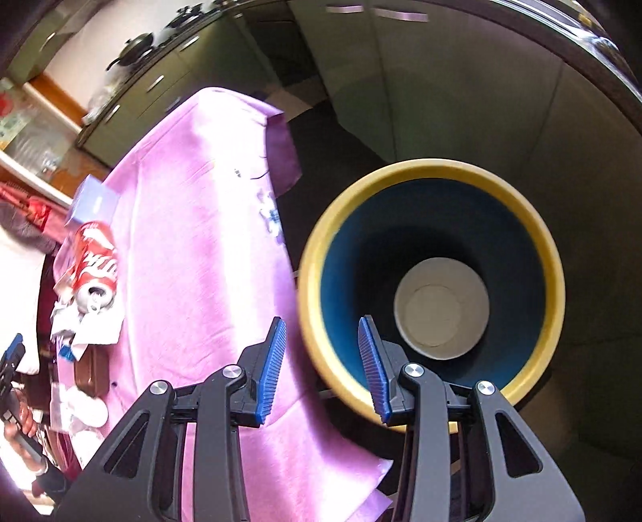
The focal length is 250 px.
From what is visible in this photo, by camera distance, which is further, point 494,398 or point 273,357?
point 273,357

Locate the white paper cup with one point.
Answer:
[441,307]

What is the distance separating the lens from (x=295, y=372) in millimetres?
169

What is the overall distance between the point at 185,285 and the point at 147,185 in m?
0.208

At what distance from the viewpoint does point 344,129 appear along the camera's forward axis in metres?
1.031

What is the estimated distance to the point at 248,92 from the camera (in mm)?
1388

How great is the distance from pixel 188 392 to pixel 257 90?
1896 millimetres

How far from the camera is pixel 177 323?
193 millimetres

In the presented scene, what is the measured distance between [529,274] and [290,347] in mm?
233

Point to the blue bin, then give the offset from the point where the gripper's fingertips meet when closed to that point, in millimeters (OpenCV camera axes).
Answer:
[345,257], offset (26, -44, 122)

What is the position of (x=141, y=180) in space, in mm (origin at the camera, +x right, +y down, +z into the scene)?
(-275, -133, 298)

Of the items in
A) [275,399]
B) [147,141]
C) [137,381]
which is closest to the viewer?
[275,399]

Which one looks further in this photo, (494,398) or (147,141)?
(147,141)

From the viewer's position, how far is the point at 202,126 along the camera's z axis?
10.52 inches

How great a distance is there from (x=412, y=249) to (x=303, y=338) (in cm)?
19.4

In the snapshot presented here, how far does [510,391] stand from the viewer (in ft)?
0.440

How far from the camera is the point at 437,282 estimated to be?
0.312 metres

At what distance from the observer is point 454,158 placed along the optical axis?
0.506 metres

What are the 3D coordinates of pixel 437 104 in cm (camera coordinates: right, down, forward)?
(25.9, -35.1, 41.4)
